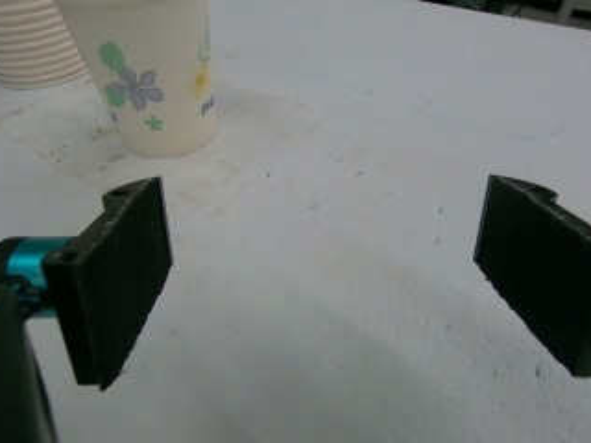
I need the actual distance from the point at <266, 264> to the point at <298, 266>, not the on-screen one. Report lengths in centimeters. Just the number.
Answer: 1.2
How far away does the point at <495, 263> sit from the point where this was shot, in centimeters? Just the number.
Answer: 10.0
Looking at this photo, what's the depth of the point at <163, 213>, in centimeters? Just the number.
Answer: 10.9
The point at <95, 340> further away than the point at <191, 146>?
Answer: No.
